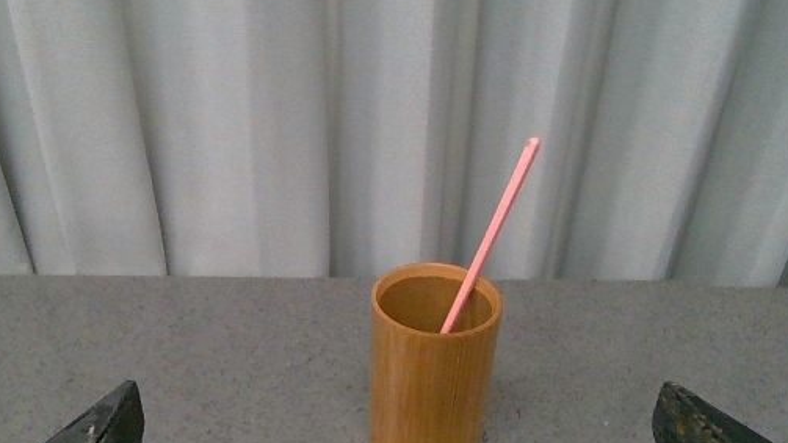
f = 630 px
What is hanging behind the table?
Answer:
A pale grey curtain
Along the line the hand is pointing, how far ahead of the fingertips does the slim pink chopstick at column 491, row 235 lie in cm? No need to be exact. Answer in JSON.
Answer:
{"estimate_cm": 29}
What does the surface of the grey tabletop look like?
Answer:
Finely speckled
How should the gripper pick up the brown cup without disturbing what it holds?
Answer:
Grip it gently around its outer sides and keep it upright while lifting.
